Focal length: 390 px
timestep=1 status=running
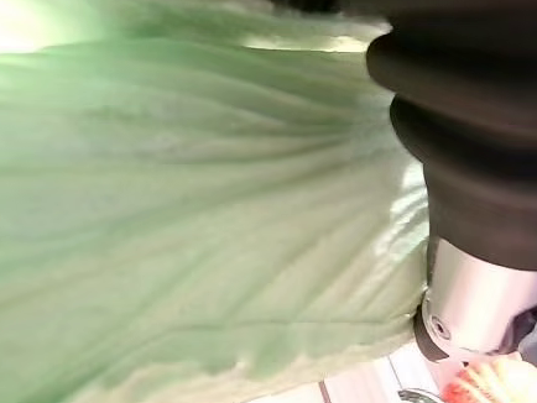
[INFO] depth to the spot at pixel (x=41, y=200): 8.2 centimeters
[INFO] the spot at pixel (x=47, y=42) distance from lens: 9.3 centimeters
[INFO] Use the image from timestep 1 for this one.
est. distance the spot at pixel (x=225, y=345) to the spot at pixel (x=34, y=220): 5.0 centimeters
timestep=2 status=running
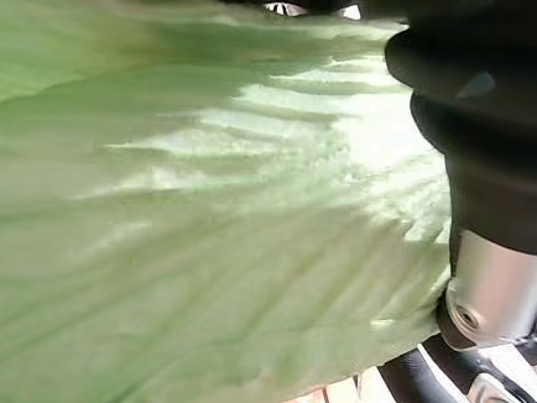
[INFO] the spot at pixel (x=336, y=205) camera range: 11.9 centimeters
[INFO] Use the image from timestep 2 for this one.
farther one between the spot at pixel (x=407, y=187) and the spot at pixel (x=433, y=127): the spot at pixel (x=407, y=187)
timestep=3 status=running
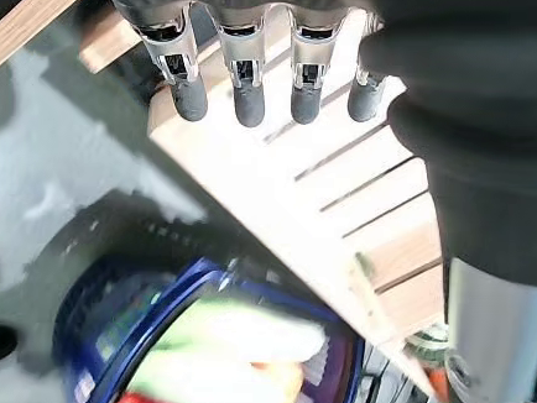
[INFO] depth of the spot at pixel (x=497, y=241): 6.8 centimeters
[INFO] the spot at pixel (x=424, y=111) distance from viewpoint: 6.7 centimeters
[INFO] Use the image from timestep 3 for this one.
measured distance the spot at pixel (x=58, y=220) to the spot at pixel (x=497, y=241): 66.0 centimeters
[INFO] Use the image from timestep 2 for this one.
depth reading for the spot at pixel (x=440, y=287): 11.5 centimeters
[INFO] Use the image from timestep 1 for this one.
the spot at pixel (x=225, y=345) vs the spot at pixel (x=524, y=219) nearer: the spot at pixel (x=524, y=219)
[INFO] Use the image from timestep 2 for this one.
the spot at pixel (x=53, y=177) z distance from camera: 8.4 centimeters
